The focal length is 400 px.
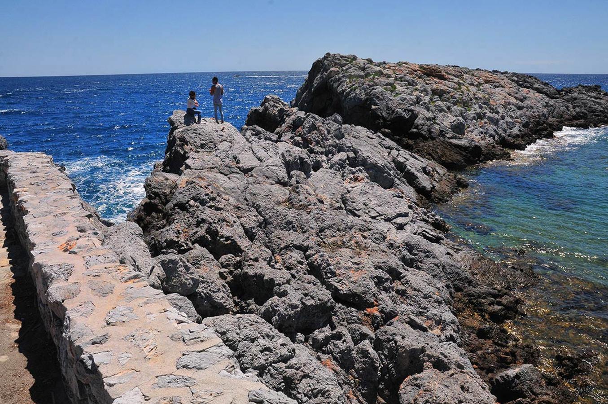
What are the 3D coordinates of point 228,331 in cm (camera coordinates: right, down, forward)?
(-176, 301, 941)

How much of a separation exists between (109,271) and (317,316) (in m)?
5.35

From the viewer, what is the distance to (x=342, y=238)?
14172 millimetres

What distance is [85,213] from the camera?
12.0 meters

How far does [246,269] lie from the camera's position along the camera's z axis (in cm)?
1179

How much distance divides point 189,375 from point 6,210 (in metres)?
13.6

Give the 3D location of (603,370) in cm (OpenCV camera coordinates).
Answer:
(920, 516, 1244)

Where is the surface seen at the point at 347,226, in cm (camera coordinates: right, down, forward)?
(156, 90, 1467)

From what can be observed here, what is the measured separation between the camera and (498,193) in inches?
1121

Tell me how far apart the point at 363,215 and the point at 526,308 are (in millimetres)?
7276

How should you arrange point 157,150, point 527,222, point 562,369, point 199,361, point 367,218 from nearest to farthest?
point 199,361, point 562,369, point 367,218, point 527,222, point 157,150

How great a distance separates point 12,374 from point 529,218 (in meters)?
25.1

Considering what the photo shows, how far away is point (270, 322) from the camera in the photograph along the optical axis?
1045 centimetres

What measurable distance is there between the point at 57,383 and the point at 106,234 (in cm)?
462

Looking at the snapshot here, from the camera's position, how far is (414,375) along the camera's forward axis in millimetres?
10156

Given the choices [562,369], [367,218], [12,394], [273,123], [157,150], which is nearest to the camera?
[12,394]

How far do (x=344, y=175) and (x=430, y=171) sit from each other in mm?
10902

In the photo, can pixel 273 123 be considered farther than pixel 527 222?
Yes

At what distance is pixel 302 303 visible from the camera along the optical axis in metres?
10.8

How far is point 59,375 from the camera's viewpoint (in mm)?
8531

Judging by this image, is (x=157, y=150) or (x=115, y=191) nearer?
(x=115, y=191)

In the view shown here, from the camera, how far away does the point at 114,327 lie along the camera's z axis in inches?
291

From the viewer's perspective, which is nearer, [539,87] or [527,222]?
[527,222]
